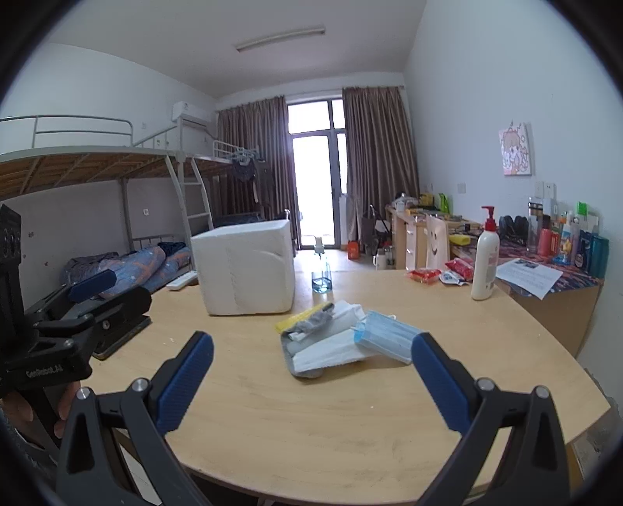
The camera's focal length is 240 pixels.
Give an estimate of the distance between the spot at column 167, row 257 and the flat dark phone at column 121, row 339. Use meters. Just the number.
1.643
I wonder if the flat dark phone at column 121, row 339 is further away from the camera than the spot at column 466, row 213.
no
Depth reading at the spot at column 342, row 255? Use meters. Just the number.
3.595
